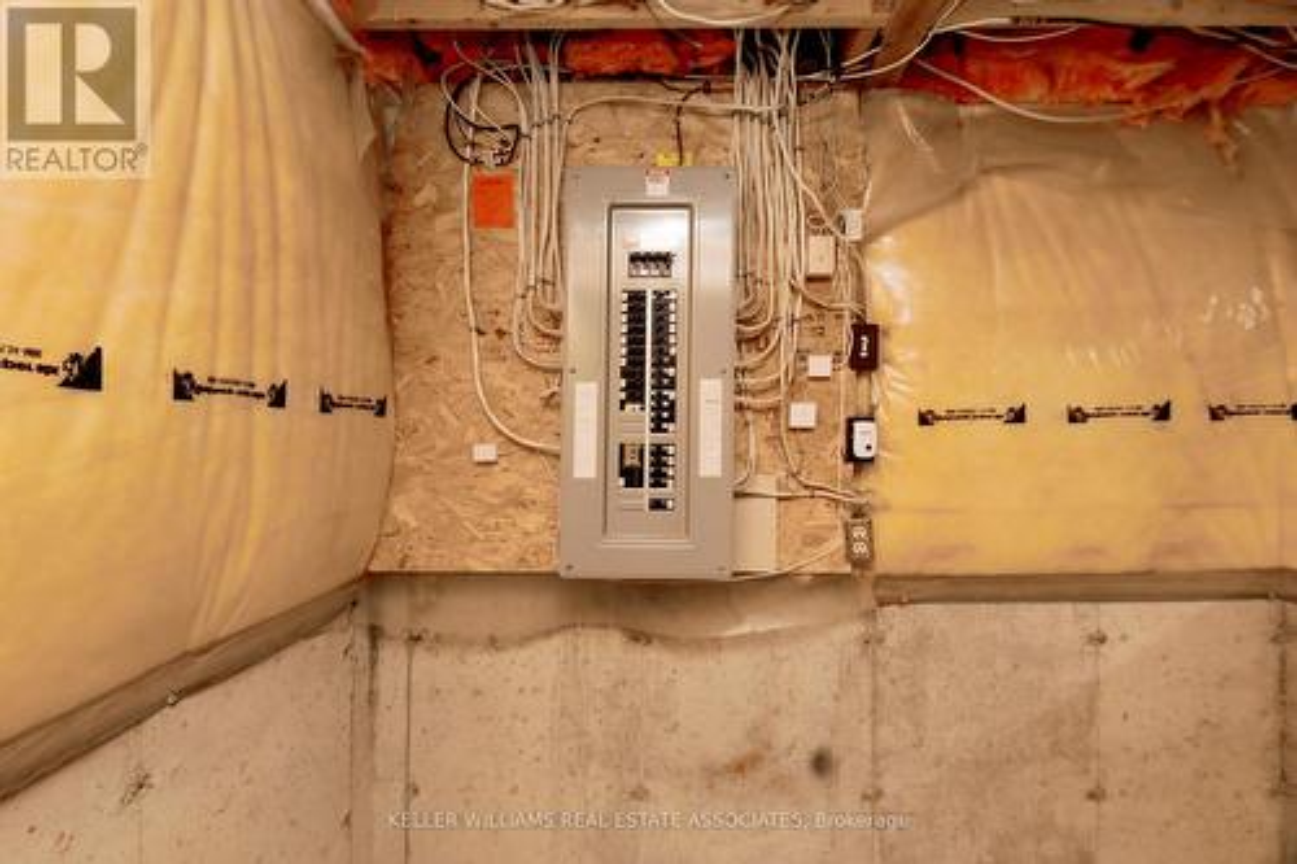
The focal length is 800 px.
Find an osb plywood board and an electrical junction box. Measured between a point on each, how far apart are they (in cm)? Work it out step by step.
Osb plywood board: pixel (527, 395), depth: about 187.0 cm
Electrical junction box: pixel (647, 372), depth: about 176.1 cm
Offset in the image plane: about 28.3 cm
Depth offset = 187.0 - 176.1 = 10.9 cm
Straight-line distance = sqrt(offset in the image plane^2 + depth offset^2) = sqrt(28.3^2 + 10.9^2) = 30.3 cm
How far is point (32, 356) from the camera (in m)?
1.006
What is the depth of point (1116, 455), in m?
1.842
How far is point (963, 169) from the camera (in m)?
1.875
